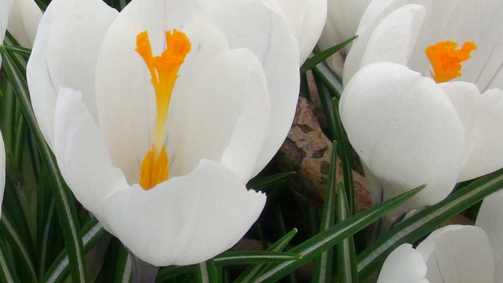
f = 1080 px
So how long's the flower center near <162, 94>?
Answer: In the real world, the longest dimension of the flower center near <162, 94> is about 0.026 m.
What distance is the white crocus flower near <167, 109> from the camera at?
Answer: Seen from the camera, the white crocus flower near <167, 109> lies at a depth of 0.184 m.
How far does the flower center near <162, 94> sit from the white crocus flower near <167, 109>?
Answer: The white crocus flower near <167, 109> and the flower center near <162, 94> are 0.004 m apart.
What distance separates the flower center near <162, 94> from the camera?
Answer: Relative to the camera, the flower center near <162, 94> sits at a depth of 0.181 m.
